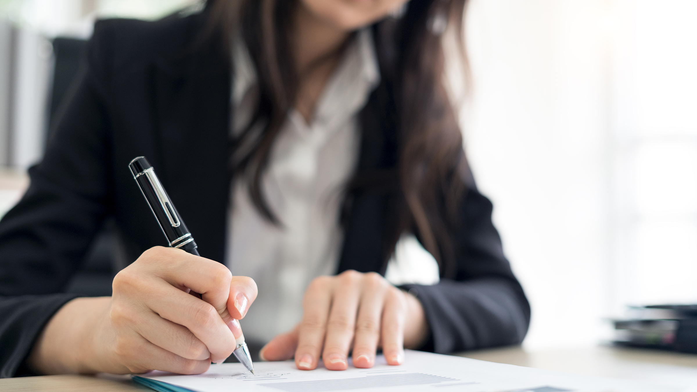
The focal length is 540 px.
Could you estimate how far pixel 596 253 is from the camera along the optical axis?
9.93 ft

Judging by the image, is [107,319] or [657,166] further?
[657,166]

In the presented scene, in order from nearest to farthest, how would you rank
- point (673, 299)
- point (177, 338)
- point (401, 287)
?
point (177, 338) → point (401, 287) → point (673, 299)

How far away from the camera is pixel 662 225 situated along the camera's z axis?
112 inches

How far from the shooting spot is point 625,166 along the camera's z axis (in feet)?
9.91

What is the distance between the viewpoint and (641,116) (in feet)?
9.66

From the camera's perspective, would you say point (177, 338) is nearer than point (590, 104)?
Yes

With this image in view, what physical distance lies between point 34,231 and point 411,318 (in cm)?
47

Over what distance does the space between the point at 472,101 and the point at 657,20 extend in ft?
8.02

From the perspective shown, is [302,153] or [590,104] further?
[590,104]

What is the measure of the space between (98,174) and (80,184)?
30 millimetres

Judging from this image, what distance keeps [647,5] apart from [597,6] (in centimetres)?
25

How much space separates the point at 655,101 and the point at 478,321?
9.16 feet

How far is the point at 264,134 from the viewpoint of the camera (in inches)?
32.3

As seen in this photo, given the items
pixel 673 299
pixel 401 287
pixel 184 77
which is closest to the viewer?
pixel 401 287

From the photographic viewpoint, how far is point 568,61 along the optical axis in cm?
306

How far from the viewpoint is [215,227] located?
2.44 feet

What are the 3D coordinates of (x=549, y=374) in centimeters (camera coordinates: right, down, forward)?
(15, 13, 40)

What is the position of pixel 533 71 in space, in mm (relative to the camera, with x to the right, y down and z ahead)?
(1042, -700, 3057)

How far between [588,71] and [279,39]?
2.69m

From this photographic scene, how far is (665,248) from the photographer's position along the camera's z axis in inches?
112

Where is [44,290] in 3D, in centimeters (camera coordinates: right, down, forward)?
(-37, 12, 67)

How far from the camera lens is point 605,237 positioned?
304 centimetres
